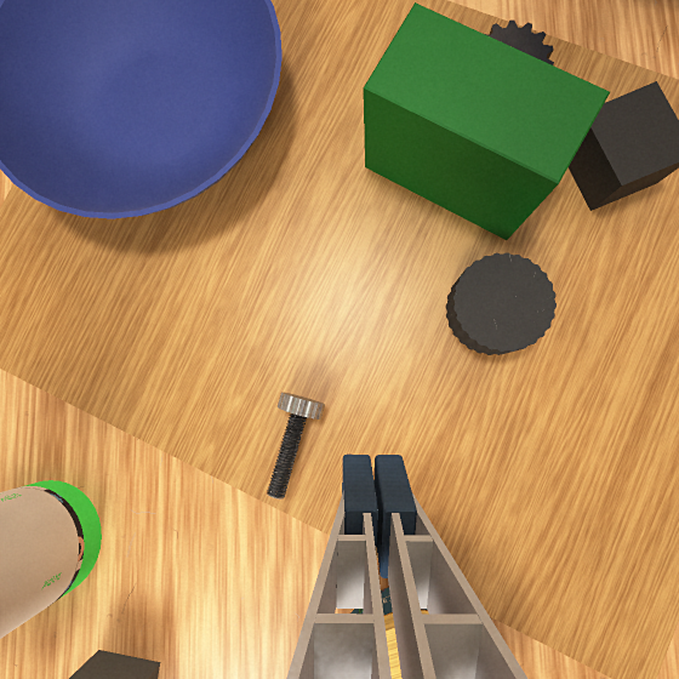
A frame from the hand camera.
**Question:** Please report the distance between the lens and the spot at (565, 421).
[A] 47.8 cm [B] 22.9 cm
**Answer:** B

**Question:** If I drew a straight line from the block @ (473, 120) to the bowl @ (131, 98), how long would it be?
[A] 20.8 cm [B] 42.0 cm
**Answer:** A

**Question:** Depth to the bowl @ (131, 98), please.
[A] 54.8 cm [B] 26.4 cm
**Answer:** B

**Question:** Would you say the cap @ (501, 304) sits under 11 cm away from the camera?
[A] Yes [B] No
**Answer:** B

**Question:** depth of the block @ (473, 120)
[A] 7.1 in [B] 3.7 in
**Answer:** A

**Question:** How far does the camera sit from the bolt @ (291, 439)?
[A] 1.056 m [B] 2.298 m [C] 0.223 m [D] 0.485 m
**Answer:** C

